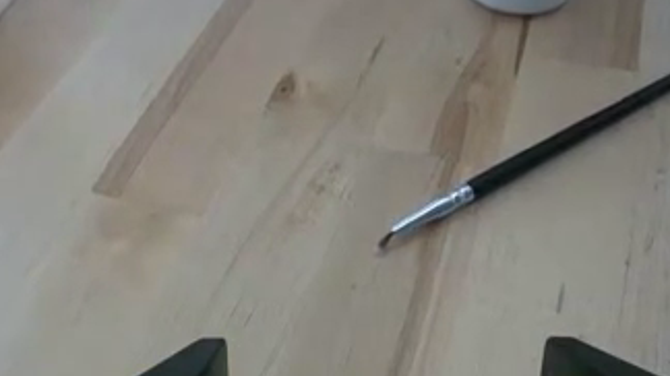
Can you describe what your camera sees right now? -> I see a light wooden tabletop with visible grain, darker streaks and a knot. A slim brush with a dark handle and a silvery metal collar lies on the right side, and the bottom of a pale, rounded object shows at the top edge. Two dark gripper tips poke in at the bottom of the view.
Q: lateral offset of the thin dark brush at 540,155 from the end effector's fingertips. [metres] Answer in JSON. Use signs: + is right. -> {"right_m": 0.059}
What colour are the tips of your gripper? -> Black or very dark grey
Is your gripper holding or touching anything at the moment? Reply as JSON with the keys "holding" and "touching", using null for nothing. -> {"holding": null, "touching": null}
